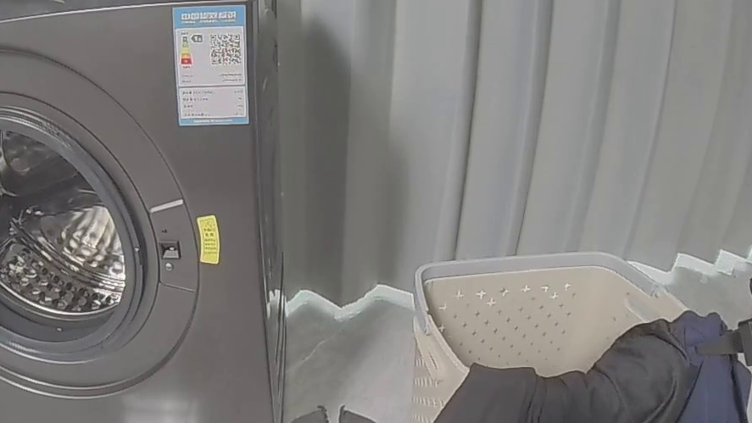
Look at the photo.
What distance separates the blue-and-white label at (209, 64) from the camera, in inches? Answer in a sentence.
Relative to the camera, the blue-and-white label at (209, 64) sits at a depth of 15.4in.
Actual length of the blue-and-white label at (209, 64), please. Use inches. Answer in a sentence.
Measured along its longest side, the blue-and-white label at (209, 64) is about 4.4in.
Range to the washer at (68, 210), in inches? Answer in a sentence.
The depth of the washer at (68, 210) is 30.0in.
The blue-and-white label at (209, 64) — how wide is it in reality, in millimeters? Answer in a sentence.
The blue-and-white label at (209, 64) is roughly 68mm across.
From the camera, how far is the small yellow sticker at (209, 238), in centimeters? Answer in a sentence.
Looking through the camera, the small yellow sticker at (209, 238) is about 45.0cm away.
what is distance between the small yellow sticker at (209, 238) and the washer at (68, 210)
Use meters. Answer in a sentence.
The distance of the small yellow sticker at (209, 238) from the washer at (68, 210) is about 0.480m.
